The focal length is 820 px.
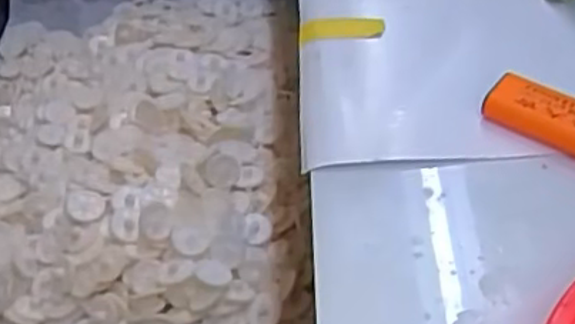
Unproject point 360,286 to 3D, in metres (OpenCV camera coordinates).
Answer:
(0.026, 0.045, 0.295)

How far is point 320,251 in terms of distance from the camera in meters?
0.305

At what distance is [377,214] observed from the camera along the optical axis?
1.043 ft

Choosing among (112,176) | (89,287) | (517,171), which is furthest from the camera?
(112,176)

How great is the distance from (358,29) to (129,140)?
239mm

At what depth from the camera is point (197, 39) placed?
0.681 metres

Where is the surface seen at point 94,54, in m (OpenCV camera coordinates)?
(-0.155, -0.086, 0.685)

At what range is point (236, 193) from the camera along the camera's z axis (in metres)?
0.530

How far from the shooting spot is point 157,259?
0.491 meters

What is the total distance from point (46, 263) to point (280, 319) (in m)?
0.146

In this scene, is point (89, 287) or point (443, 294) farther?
point (89, 287)

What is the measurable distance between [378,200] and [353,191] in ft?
0.038

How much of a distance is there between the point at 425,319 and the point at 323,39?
162 millimetres

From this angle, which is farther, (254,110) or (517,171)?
(254,110)

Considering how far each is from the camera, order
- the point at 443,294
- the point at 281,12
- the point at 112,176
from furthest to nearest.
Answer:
the point at 281,12 > the point at 112,176 > the point at 443,294

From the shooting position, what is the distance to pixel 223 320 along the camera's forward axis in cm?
47.6

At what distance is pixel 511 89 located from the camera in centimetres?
33.9

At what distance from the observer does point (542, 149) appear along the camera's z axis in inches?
13.00

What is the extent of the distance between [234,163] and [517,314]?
0.291 meters

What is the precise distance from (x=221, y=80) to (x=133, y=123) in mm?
78

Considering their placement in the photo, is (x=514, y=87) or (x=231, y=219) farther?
(x=231, y=219)

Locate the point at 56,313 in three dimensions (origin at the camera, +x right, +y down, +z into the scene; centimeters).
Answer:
(-13.5, 8.9, 49.8)

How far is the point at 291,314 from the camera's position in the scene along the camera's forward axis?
0.477 metres
